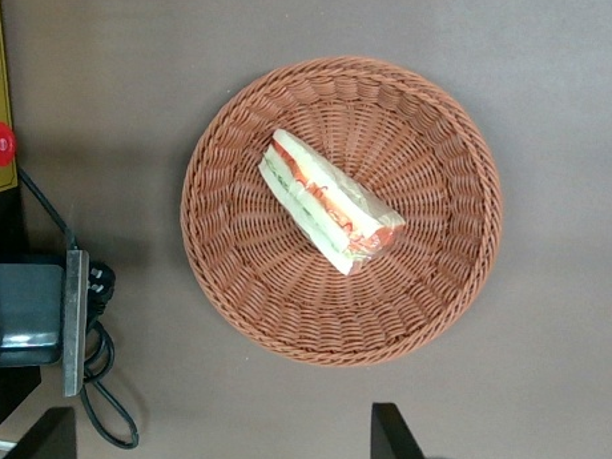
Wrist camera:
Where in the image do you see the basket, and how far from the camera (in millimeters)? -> (454, 278), 498 mm
